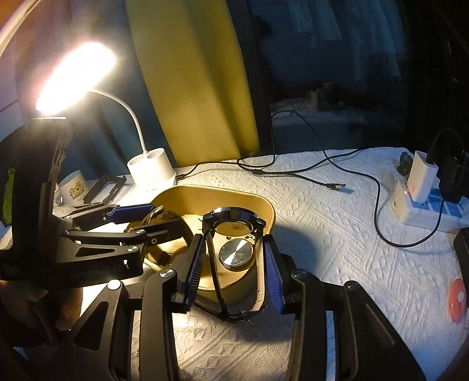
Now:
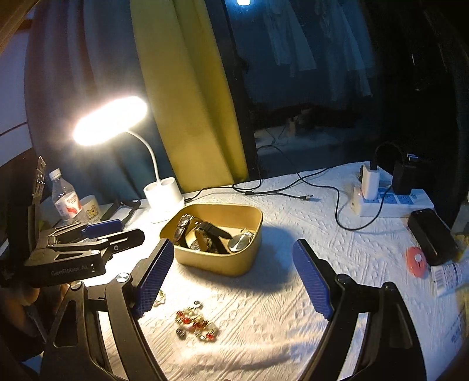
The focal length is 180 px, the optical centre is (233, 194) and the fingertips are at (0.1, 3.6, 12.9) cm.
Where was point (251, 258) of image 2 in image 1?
[253, 279]
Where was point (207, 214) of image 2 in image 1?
[197, 200]
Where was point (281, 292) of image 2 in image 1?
[288, 342]
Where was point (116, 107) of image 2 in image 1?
[82, 57]
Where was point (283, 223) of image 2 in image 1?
[304, 222]
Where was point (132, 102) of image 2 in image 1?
[97, 50]
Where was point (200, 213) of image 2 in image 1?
[189, 198]
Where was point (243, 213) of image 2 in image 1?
[247, 204]
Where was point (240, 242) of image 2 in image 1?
[238, 253]
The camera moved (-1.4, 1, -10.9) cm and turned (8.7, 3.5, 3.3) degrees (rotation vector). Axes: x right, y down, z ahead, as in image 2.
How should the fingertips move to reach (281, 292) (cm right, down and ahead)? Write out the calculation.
In image 1: (288, 342)
Lens distortion: too large to triangulate
Depth ≈ 20.2 cm
Right of the camera ≈ 6.2 cm
Down from the camera ≈ 12.7 cm
Offset = (right, down, depth) − fingertips = (6.2, 12.7, 20.2) − (0.1, 3.6, 12.9) = (6.1, 9.1, 7.3) cm
If I closed now, would that point be between the fingertips? no
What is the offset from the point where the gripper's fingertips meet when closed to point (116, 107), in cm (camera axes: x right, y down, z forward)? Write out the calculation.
In image 1: (82, 57)
Lens distortion: too large to triangulate
Depth ≈ 21.6 cm
Right of the camera ≈ -18.5 cm
Down from the camera ≈ -13.7 cm
Offset = (right, down, depth) − fingertips = (-18.5, -13.7, 21.6) − (0.1, 3.6, 12.9) = (-18.6, -17.3, 8.7) cm
If I closed now, would that point be between the fingertips? no
